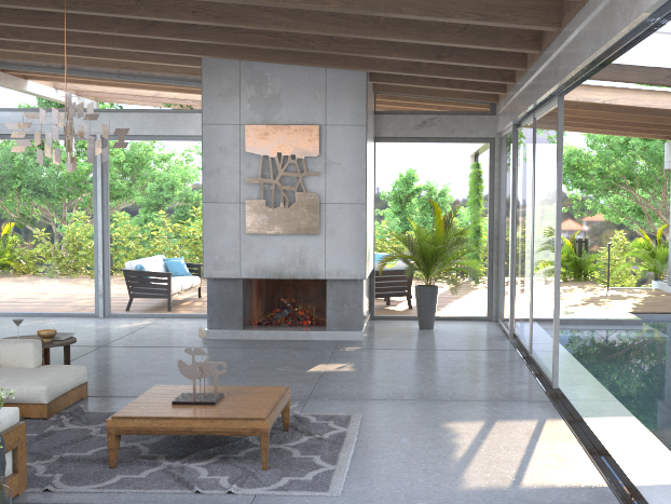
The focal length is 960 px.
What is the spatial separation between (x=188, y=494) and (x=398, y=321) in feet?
27.6

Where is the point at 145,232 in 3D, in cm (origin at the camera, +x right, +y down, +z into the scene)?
(-279, -28, 1435)

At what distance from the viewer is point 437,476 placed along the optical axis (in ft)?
19.8

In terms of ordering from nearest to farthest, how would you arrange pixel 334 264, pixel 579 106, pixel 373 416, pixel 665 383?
pixel 373 416, pixel 665 383, pixel 334 264, pixel 579 106

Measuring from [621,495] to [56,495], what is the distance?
3349 millimetres

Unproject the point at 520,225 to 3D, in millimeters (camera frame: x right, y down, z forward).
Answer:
(2308, -337, 11811)

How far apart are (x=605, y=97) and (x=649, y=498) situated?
10438 mm

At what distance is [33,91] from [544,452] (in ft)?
34.2

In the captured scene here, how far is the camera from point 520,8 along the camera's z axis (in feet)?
24.9

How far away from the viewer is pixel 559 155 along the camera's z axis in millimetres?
8708

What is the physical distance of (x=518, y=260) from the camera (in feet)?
39.4

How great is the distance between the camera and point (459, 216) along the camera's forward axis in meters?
14.0

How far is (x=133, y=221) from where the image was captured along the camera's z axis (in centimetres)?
1435

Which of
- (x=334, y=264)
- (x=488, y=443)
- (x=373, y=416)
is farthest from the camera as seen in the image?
(x=334, y=264)

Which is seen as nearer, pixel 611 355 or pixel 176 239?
pixel 611 355

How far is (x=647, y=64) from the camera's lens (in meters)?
11.2

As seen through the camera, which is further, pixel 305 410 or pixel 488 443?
pixel 305 410

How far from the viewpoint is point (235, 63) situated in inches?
470

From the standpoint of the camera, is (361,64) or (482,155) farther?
(482,155)

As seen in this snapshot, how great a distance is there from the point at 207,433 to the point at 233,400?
1.78ft

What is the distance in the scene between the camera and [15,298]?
14.6 m

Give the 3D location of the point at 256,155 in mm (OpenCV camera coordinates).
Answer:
(-974, -1188, 11988)

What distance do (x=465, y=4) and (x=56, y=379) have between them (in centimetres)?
449
